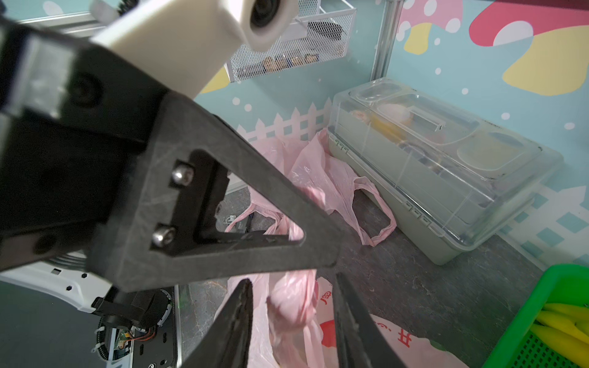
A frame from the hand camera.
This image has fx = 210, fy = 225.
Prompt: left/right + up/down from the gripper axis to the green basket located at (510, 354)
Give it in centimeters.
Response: right: 29.5 centimeters, down: 23.5 centimeters

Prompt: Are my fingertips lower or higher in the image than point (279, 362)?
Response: higher

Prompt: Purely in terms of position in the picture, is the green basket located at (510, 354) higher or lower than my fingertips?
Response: lower

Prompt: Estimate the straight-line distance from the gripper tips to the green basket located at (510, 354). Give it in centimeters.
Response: 38.8 centimeters

